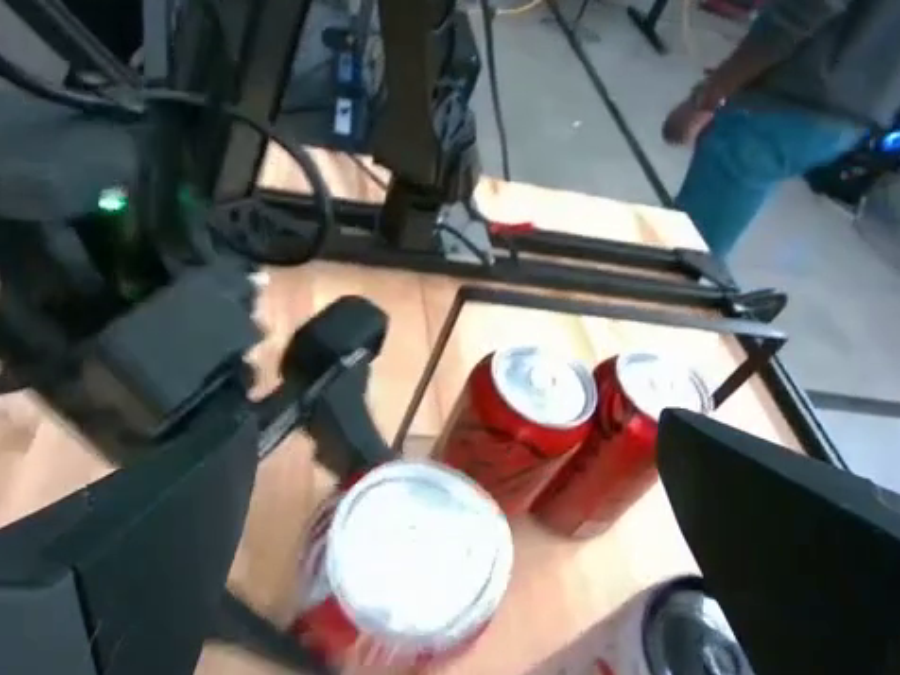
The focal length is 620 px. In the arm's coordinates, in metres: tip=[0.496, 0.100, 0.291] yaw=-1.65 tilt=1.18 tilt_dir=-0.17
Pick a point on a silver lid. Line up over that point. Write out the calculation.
Silver lid: pixel (543, 380)
Going straight down, the gripper lands at: (372, 646)
Error right in the image ≈ 0.078 m
Error up in the image ≈ 0.133 m
Image right, in the arm's axes = (cos(yaw), sin(yaw)) = (cos(-1.65), sin(-1.65)) = (-0.079, -0.997)
Image up, in the arm's axes = (-sin(yaw), cos(yaw)) = (0.997, -0.079)
Move = error right * image right + error up * image up = 0.078 * (-0.079, -0.997) + 0.133 * (0.997, -0.079) = (0.126, -0.088) m
Target = tip + move = (0.496, 0.100) + (0.126, -0.088) = (0.622, 0.012) m
Distance to move = sqrt(0.126^2 + (-0.088)^2) = 0.154 m
Already lined up (within 0.02 m)? 0.154 >= 0.02, so no
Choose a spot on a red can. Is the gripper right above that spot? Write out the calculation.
Red can: pixel (649, 384)
Going straight down, the gripper lands at: (372, 646)
Error right in the image ≈ 0.139 m
Error up in the image ≈ 0.145 m
Image right, in the arm's axes = (cos(yaw), sin(yaw)) = (cos(-1.65), sin(-1.65)) = (-0.079, -0.997)
Image up, in the arm's axes = (-sin(yaw), cos(yaw)) = (0.997, -0.079)
Move = error right * image right + error up * image up = 0.139 * (-0.079, -0.997) + 0.145 * (0.997, -0.079) = (0.134, -0.150) m
Target = tip + move = (0.496, 0.100) + (0.134, -0.150) = (0.630, -0.050) m
Distance to move = sqrt(0.134^2 + (-0.150)^2) = 0.201 m
Lined up (within 0.02 m)? 0.201 >= 0.02, so no
